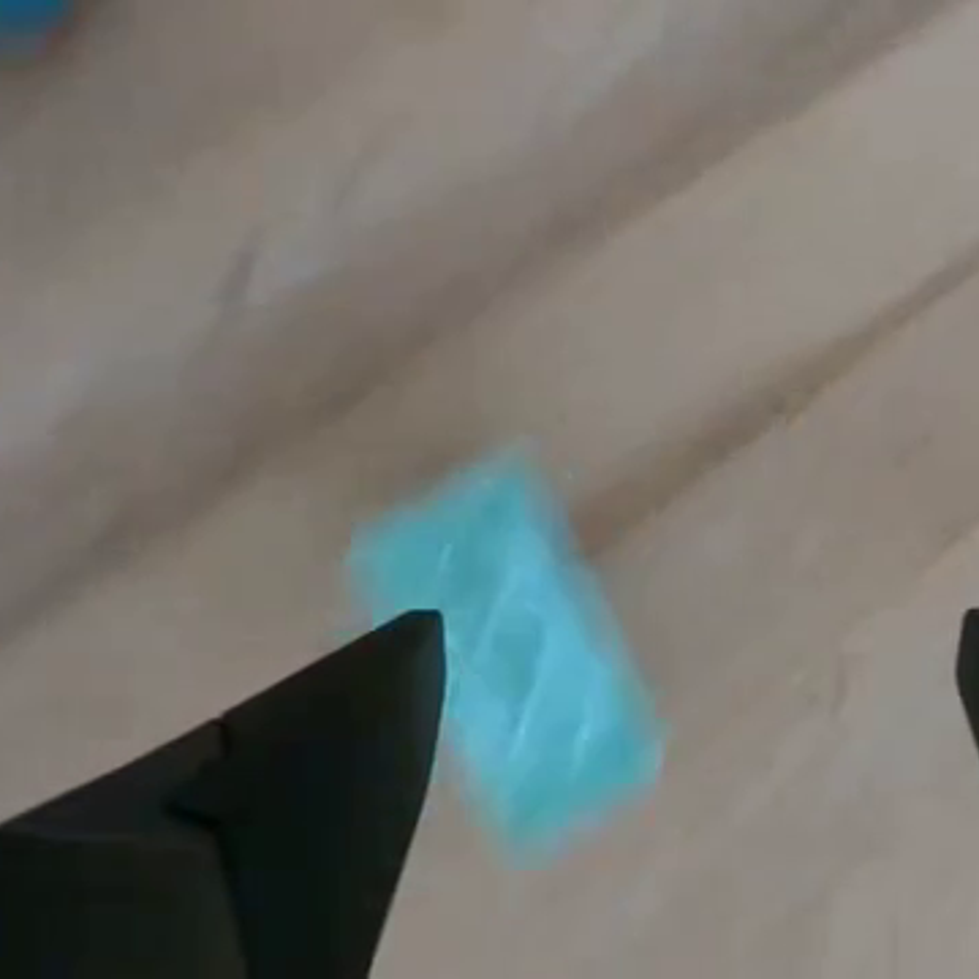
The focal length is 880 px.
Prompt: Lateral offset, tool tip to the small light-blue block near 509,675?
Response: Left by 2.9 centimetres

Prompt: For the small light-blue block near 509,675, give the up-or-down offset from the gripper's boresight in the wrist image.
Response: Down by 3.0 centimetres

